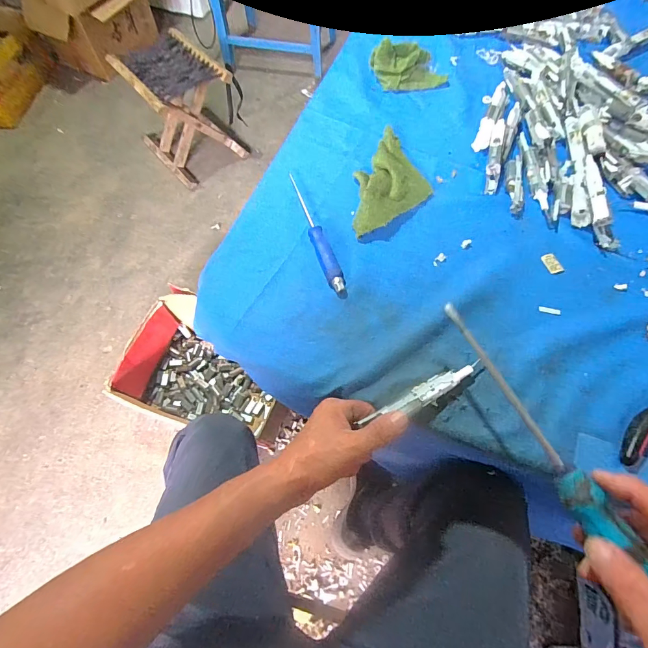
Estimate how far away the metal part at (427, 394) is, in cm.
35.9
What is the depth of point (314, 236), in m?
0.45
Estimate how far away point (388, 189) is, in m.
0.46
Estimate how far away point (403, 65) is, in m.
0.56
